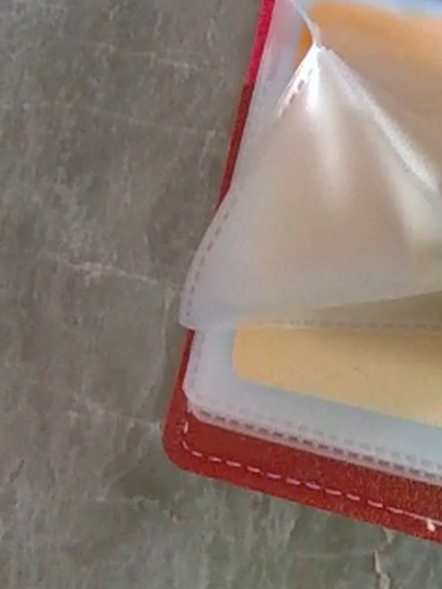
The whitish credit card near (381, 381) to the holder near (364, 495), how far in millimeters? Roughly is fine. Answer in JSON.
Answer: {"estimate_mm": 18}
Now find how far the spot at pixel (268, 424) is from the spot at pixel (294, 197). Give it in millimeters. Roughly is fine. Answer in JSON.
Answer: {"estimate_mm": 35}
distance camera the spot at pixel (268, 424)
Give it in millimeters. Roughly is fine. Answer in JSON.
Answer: {"estimate_mm": 111}
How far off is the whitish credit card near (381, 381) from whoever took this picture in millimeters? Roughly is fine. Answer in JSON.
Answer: {"estimate_mm": 106}
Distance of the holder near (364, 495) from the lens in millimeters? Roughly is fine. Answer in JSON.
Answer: {"estimate_mm": 110}
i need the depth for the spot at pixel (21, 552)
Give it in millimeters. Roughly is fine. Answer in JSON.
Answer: {"estimate_mm": 120}
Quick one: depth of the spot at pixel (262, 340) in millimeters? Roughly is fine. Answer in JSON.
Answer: {"estimate_mm": 109}
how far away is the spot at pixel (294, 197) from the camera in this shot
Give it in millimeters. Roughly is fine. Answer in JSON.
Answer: {"estimate_mm": 102}
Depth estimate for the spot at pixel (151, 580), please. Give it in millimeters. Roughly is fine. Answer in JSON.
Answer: {"estimate_mm": 117}
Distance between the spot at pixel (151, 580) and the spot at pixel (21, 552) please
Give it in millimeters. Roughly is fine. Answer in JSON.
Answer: {"estimate_mm": 22}
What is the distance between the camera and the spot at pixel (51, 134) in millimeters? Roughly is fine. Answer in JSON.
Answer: {"estimate_mm": 114}
